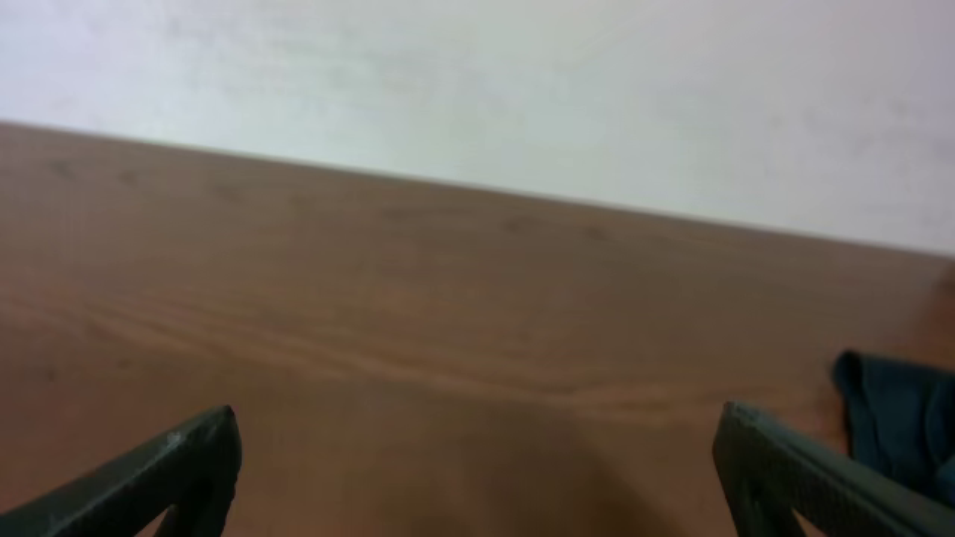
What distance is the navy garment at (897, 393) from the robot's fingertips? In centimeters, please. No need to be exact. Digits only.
39
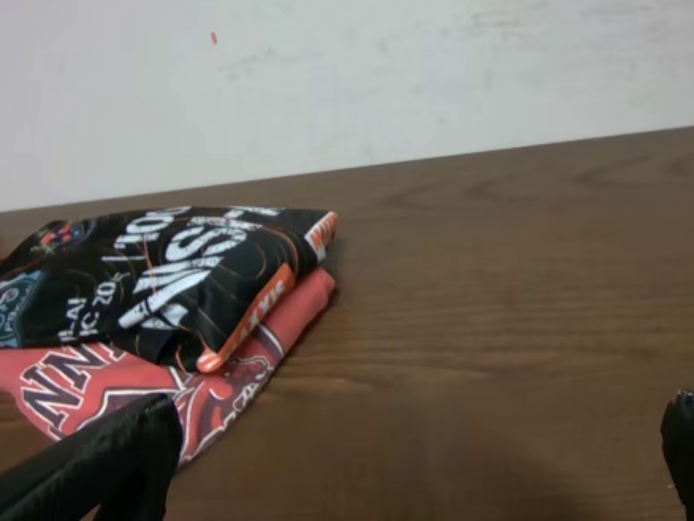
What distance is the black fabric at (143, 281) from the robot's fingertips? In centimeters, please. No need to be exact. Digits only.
28
